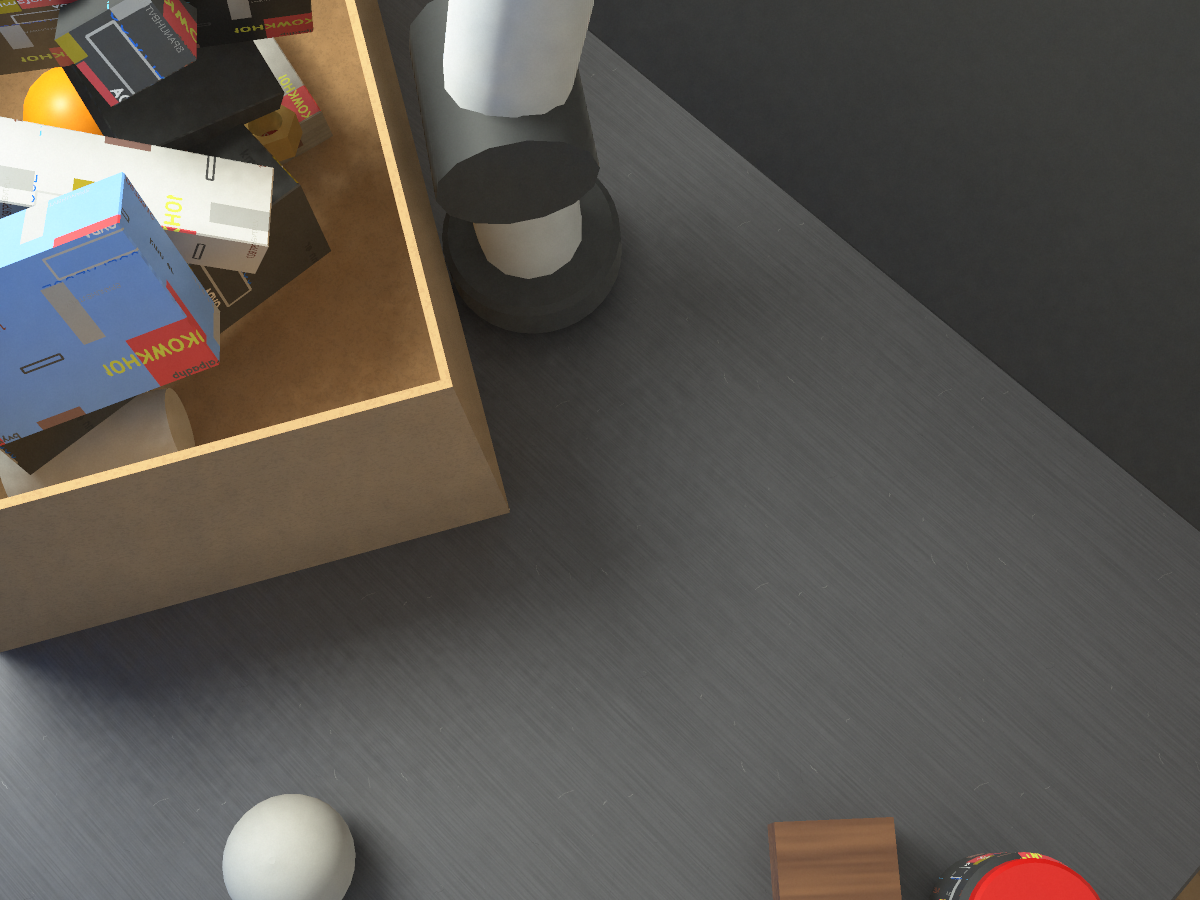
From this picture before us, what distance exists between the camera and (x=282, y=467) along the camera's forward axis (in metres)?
0.622

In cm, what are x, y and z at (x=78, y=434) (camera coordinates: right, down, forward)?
(-28.0, -0.8, 74.7)

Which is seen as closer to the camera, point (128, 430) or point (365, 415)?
point (365, 415)

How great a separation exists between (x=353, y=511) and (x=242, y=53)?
248 millimetres

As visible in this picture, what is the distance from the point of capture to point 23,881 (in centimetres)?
75.0

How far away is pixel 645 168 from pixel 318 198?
20.2cm

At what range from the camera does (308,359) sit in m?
0.825

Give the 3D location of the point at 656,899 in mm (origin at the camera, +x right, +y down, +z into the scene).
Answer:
(30, 237, 732)

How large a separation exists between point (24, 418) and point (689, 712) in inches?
14.63

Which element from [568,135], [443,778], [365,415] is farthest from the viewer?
[443,778]

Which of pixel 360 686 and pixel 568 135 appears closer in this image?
pixel 568 135

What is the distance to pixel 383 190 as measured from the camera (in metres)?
0.854

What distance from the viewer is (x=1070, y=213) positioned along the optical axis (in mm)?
1140

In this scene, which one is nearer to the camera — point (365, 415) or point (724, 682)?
point (365, 415)

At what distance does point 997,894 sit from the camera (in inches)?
24.75

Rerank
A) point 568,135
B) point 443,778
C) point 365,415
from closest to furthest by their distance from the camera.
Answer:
1. point 365,415
2. point 568,135
3. point 443,778

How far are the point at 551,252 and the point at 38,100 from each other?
31.4 cm

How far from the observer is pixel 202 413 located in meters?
0.818

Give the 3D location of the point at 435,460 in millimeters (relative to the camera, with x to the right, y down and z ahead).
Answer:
(-79, 5, 671)

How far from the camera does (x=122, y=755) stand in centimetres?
76.7

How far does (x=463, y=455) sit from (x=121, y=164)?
21.2 centimetres

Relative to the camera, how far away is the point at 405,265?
839mm

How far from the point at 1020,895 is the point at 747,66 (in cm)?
94.0
